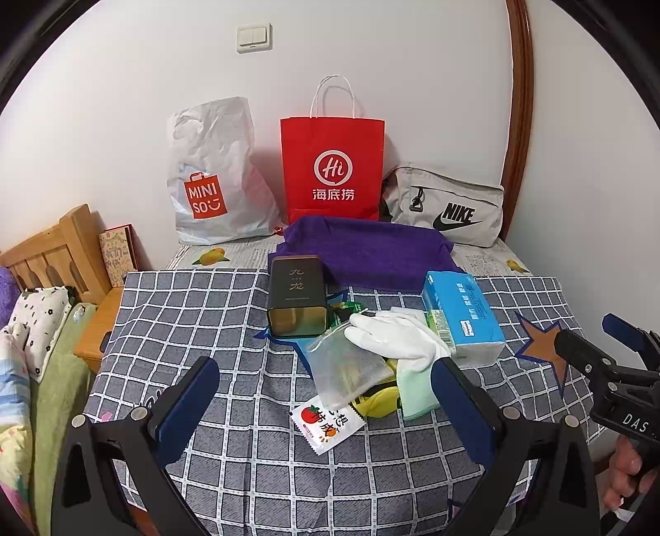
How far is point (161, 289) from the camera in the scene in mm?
417

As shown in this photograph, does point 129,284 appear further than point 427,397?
Yes

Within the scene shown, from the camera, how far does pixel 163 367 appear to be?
0.294 meters

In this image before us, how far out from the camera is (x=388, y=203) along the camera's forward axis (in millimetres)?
601

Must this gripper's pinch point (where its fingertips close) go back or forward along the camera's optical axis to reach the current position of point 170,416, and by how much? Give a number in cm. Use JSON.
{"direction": "back", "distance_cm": 6.8}

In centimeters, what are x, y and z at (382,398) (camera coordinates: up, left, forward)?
(-12.2, -6.2, 25.4)

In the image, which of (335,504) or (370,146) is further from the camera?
(370,146)

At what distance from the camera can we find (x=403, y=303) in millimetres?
415

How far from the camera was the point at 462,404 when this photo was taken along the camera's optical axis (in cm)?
7.5

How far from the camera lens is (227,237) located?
54.3 cm

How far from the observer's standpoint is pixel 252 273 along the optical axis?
1.456 feet

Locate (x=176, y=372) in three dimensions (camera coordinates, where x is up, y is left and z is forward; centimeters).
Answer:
(-11.9, 20.6, 29.2)

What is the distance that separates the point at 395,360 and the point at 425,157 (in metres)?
0.615

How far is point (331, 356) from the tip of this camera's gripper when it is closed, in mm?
177

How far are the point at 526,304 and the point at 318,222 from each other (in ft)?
1.655

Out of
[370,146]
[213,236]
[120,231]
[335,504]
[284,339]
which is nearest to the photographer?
[335,504]

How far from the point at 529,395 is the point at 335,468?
27.5 cm

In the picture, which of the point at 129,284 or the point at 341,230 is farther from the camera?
the point at 341,230

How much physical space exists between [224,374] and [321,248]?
1.099 ft

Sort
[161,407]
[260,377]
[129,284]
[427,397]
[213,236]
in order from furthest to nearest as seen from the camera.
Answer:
[213,236], [129,284], [260,377], [427,397], [161,407]

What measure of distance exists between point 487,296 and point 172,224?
0.867m

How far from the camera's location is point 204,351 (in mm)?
328

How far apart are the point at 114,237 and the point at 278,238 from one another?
61.2 centimetres

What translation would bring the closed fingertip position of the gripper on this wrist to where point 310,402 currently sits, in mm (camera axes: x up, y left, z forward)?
(-100, 17, 144)

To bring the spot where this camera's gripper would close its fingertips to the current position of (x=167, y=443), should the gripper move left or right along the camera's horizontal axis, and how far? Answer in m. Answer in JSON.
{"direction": "left", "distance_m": 0.049}

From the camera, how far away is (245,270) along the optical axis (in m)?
0.449

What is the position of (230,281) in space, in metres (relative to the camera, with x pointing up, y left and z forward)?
(0.009, 0.169, 0.430)
